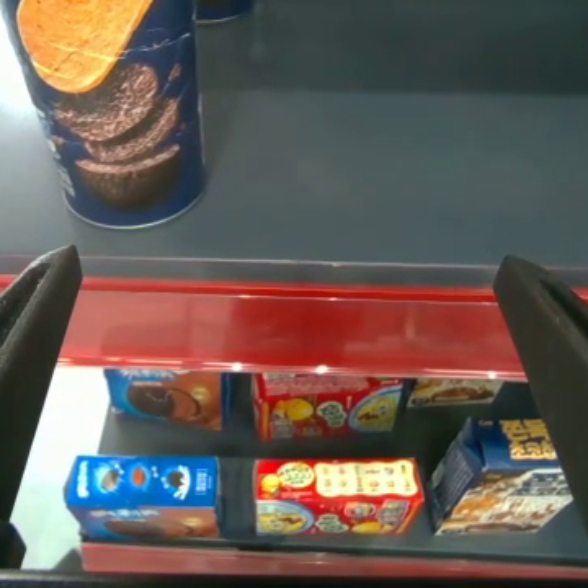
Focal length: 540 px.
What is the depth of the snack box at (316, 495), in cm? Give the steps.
Actual size ≈ 14.5 cm
Edge pixels: (255, 495), (422, 495)
Size in the image = 422 - 255 = 167 px
Depth = focal length * actual size / size in the image = 540 * 14.5 / 167 = 46.9 cm
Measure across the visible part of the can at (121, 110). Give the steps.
Actual size ≈ 6.0 cm
Edge pixels: (39, 116), (199, 105)
Size in the image = sqrt((199 - 39)^2 + (116 - 105)^2) = 160 px
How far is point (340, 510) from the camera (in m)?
0.47
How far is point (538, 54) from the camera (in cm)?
32.7
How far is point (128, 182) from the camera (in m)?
0.21
